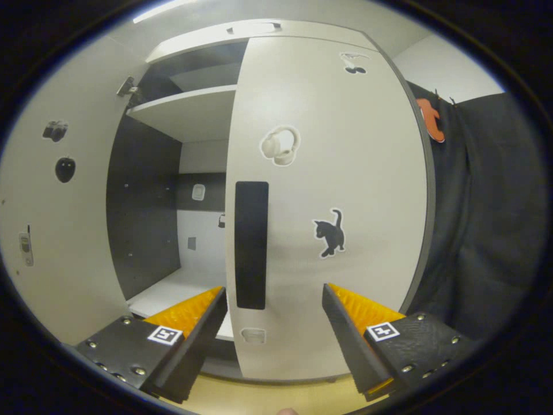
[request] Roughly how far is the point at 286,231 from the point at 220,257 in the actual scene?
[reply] The distance is about 35.4 cm.
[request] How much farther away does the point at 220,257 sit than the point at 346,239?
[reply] That's about 28.7 cm.
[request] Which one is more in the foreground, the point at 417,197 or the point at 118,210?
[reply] The point at 417,197 is closest.
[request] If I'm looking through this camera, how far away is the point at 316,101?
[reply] The depth is 18.0 cm.
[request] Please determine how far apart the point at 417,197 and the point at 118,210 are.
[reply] Best guess: 47.3 cm.
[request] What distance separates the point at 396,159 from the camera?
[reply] 18.1 cm.
